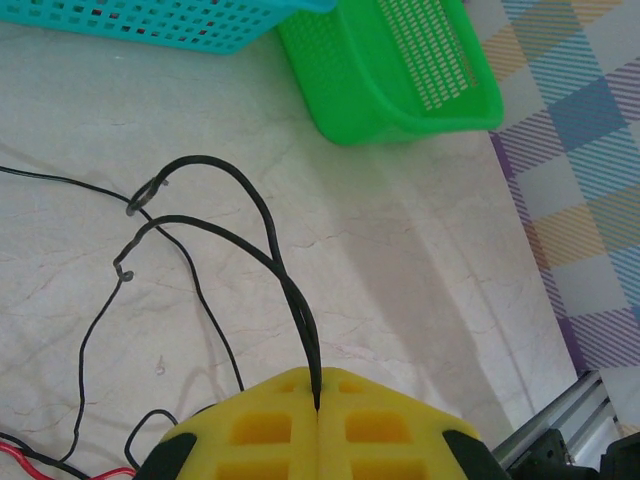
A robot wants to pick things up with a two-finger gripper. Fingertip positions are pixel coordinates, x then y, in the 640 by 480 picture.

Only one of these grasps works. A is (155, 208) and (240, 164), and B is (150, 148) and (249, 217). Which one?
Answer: B

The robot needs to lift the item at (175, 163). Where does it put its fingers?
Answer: [[133, 149], [262, 203]]

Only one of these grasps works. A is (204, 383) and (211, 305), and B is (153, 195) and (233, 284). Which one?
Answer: B

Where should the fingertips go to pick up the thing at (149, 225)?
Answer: [[206, 200], [206, 268]]

